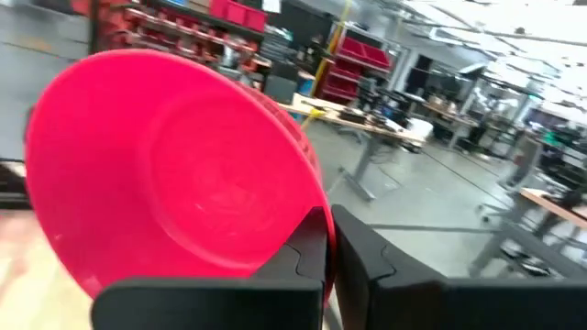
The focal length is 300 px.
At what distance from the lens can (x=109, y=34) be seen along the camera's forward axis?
2448 millimetres

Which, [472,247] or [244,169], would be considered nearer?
[244,169]

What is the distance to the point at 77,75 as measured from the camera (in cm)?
10.6

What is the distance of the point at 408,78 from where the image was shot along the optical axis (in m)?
5.42

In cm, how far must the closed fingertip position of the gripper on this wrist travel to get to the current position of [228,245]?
6.6

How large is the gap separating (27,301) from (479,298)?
0.62m

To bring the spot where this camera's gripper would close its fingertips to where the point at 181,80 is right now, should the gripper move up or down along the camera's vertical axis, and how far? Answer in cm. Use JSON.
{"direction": "up", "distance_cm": 5.4}

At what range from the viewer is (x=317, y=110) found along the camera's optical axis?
8.708 ft

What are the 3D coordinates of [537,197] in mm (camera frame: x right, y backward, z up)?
(1707, -2050, -210)

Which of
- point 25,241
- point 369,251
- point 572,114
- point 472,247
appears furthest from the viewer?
point 572,114

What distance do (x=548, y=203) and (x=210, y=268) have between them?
254.6 cm

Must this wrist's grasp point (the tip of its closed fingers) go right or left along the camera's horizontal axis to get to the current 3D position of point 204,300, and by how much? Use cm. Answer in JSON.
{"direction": "left", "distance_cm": 2.1}

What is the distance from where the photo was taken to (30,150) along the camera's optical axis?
11.4 centimetres

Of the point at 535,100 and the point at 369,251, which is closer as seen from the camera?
the point at 369,251

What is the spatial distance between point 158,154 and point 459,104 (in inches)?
241.55

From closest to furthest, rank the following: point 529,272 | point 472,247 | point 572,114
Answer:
point 529,272 < point 472,247 < point 572,114

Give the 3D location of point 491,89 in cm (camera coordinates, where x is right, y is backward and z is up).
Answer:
(342.6, -510.6, 137.0)

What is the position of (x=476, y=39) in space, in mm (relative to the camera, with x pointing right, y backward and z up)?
(3079, -4957, 2173)

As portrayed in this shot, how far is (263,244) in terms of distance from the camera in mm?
148

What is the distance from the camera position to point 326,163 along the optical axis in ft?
11.76

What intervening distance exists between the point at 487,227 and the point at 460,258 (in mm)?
1032

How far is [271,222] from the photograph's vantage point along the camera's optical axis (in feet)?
0.48

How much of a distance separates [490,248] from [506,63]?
157.38 inches

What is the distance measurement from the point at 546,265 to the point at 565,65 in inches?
162.55

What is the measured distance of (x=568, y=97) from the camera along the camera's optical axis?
15.308 ft

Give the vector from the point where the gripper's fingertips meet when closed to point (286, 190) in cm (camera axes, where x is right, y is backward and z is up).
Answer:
(-1.5, -3.1, 0.8)

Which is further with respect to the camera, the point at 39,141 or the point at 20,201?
the point at 20,201
